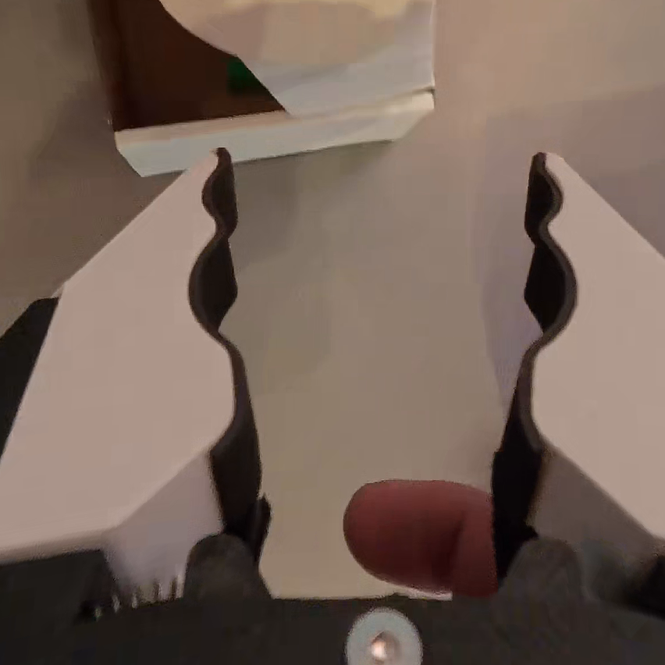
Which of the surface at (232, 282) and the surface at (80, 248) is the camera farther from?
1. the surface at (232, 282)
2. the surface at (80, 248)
2

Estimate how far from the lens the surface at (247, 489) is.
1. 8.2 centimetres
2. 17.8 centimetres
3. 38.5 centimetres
1

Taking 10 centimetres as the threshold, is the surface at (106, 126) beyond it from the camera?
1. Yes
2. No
1

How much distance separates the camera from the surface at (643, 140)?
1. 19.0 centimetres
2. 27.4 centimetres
2

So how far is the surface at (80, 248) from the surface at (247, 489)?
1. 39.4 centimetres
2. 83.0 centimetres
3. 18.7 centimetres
3

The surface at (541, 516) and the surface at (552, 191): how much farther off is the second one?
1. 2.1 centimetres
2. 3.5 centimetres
2

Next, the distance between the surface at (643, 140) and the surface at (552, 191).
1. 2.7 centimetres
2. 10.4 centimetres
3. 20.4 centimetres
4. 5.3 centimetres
3

